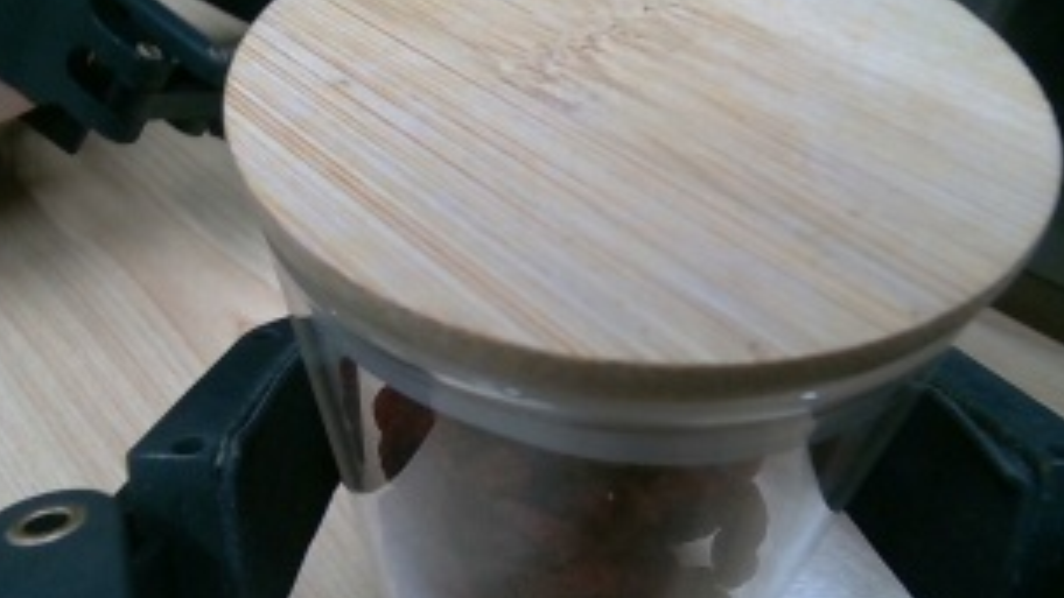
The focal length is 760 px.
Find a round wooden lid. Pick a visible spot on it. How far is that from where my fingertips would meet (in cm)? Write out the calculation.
Where the fingertips would meet: pixel (576, 351), depth ≈ 11.2 cm
Round wooden lid: pixel (649, 155), depth ≈ 5.9 cm
Forward = object depth - fingertip depth = 5.9 - 11.2 = -5.3 cm
Right of the fingertips ≈ 0.1 cm
Down from the fingertips ≈ -1.8 cm
Distance = √(forward² + right² + down²) = √((-5.3)² + 0.1² + (-1.8)²) = 5.6 cm
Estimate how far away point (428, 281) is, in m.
0.050
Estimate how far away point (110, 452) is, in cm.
15.9
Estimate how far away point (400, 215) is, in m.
0.054
